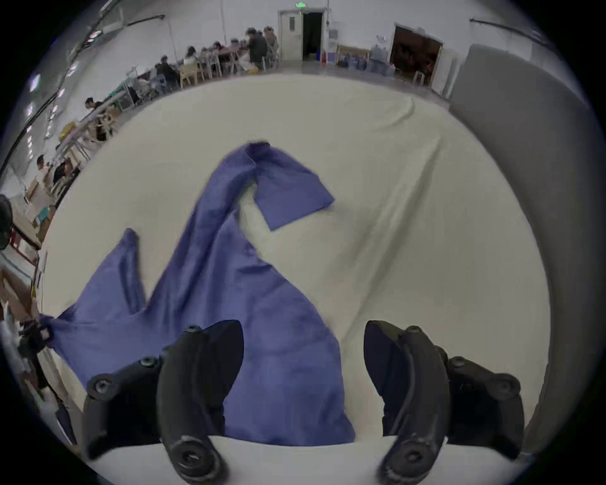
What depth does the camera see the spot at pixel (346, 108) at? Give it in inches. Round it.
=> 15in.
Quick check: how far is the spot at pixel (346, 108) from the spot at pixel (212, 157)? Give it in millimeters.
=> 368mm.
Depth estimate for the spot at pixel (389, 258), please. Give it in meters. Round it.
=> 0.18m.
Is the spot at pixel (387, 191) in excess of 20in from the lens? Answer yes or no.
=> No.
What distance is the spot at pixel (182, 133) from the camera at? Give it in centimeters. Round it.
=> 34cm.
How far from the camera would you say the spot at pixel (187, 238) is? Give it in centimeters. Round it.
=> 19cm.
